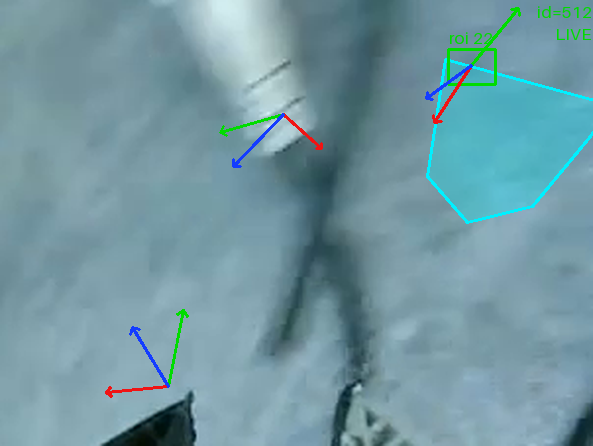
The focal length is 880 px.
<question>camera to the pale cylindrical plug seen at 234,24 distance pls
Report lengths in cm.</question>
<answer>18.1 centimeters</answer>
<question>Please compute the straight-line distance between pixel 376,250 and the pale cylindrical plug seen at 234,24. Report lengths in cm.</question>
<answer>5.8 centimeters</answer>
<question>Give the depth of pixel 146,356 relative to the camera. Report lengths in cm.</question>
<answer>20.9 centimeters</answer>
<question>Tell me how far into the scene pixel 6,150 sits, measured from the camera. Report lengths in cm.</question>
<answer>19.3 centimeters</answer>
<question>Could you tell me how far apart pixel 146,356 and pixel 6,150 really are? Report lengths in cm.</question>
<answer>5.7 centimeters</answer>
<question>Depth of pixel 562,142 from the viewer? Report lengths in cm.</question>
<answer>19.3 centimeters</answer>
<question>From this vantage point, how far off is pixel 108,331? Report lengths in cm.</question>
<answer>20.7 centimeters</answer>
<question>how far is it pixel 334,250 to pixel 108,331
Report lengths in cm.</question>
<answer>5.7 centimeters</answer>
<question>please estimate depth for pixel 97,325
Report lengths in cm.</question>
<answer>20.6 centimeters</answer>
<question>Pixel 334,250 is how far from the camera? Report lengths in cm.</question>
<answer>20.0 centimeters</answer>
